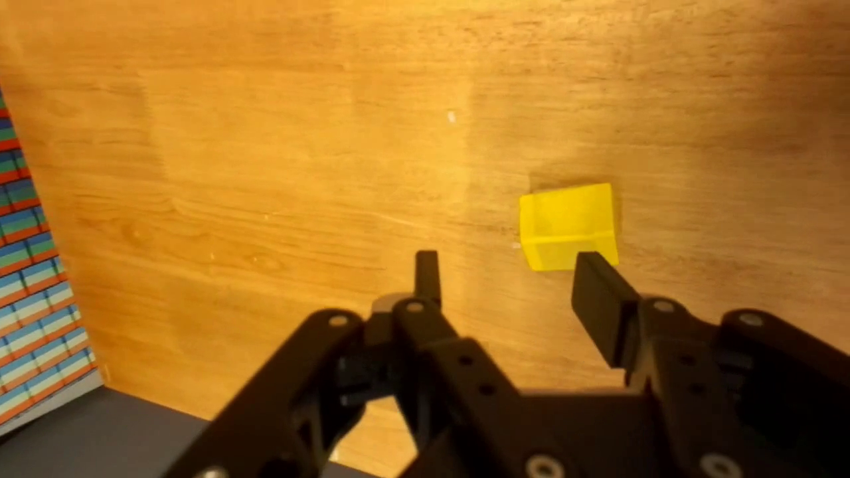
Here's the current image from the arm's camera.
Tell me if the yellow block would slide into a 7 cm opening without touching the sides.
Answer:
Yep
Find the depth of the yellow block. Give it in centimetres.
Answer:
22.5 cm
